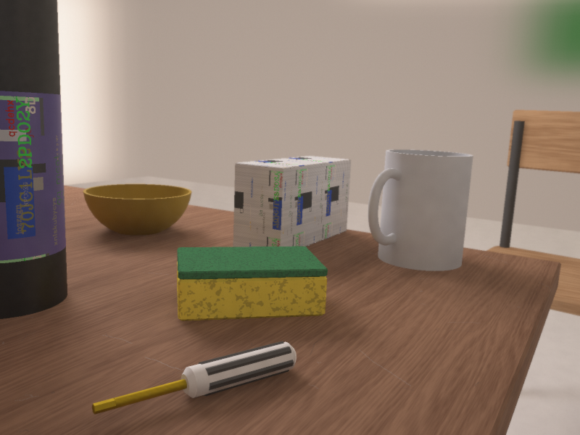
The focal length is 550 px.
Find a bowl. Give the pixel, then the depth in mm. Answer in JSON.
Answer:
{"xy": [137, 210], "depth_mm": 606}

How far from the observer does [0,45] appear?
349mm

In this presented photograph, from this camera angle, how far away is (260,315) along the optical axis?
1.312ft

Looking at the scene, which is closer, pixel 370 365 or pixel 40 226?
pixel 370 365

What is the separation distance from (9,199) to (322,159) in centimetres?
38.8

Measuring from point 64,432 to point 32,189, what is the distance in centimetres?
18.8

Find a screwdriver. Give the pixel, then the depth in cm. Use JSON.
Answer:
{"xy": [216, 375], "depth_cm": 28.6}

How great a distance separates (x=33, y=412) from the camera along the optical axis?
0.27m

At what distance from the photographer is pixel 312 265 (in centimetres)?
41.1

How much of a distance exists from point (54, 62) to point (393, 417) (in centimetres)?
32.3

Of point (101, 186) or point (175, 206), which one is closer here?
point (175, 206)

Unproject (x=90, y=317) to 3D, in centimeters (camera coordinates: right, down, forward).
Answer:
(-14.2, 7.1, 38.9)

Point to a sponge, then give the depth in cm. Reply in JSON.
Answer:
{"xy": [249, 283], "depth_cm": 39.3}

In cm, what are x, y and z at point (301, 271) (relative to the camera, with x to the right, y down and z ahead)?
(0.9, 4.0, 40.0)

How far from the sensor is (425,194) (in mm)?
534

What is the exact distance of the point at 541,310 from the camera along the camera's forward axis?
44.8 cm

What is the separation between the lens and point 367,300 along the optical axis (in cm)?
45.1

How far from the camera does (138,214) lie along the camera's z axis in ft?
2.00

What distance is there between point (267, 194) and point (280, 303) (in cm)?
19.2

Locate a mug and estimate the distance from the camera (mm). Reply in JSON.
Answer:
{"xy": [421, 209], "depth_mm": 538}

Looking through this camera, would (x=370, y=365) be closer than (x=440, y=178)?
Yes
